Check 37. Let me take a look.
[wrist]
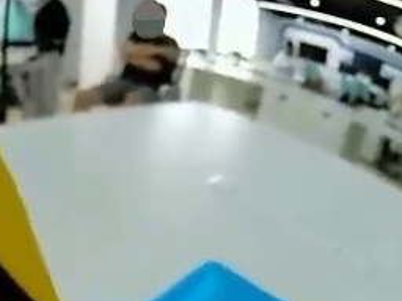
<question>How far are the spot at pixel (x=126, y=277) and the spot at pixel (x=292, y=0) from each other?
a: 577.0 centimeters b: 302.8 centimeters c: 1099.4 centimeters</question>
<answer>a</answer>
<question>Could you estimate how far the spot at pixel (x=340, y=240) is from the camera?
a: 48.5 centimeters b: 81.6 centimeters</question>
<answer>a</answer>
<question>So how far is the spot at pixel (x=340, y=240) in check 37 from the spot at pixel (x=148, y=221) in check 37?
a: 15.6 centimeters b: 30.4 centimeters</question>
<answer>b</answer>
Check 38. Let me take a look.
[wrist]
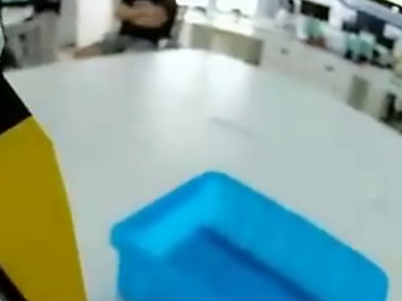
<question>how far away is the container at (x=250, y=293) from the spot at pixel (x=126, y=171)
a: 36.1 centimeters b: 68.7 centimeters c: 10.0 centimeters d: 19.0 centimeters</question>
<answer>d</answer>
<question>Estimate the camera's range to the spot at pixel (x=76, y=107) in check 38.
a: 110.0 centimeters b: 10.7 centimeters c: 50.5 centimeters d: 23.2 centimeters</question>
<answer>c</answer>
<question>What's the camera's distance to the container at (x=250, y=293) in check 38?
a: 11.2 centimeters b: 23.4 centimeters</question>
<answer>b</answer>
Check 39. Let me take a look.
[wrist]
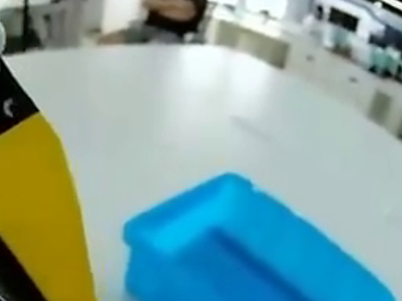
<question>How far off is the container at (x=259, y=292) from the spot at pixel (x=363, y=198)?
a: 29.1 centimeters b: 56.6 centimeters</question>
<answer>a</answer>
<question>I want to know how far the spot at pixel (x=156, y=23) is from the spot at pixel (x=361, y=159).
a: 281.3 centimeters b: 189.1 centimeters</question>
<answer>b</answer>
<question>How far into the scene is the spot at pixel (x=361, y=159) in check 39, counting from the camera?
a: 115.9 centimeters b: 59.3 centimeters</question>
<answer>b</answer>
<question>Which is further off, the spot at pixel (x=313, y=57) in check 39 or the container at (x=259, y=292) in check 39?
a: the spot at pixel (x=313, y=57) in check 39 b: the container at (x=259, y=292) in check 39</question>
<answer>a</answer>
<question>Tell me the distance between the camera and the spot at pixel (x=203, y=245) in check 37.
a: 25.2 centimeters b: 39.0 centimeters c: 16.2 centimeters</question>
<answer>b</answer>
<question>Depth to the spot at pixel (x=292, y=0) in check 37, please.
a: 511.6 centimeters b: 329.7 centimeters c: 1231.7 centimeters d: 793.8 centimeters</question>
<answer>a</answer>
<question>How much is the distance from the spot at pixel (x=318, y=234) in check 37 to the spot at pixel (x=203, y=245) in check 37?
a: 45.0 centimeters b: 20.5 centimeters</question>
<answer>b</answer>
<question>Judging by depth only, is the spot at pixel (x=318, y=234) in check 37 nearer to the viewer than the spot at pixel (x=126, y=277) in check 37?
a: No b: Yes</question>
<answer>a</answer>
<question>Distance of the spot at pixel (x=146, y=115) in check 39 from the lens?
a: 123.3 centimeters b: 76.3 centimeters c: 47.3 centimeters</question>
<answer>c</answer>
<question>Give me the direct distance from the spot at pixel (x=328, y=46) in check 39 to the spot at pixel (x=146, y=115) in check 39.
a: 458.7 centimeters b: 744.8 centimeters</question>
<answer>a</answer>
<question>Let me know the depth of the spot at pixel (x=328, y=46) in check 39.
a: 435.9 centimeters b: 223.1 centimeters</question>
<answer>a</answer>
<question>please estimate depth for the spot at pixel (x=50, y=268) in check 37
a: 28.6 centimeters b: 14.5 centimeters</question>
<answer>a</answer>
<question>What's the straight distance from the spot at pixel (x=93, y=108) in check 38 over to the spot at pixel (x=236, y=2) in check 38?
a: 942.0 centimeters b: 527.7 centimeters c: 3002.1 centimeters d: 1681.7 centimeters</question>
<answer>b</answer>
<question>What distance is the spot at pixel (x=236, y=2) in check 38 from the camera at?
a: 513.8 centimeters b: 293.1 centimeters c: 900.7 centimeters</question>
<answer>a</answer>
